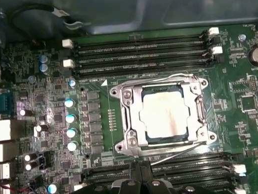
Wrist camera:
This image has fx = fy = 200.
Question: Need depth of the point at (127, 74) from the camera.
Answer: Somewhere near 20.5 cm.

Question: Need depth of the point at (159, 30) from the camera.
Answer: Somewhere near 21.3 cm.

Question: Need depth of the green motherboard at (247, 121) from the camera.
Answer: Somewhere near 20.6 cm.

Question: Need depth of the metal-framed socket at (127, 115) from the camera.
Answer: Somewhere near 19.6 cm.

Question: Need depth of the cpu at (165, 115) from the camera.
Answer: Somewhere near 19.5 cm.

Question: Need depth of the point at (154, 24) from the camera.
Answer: Somewhere near 20.3 cm.

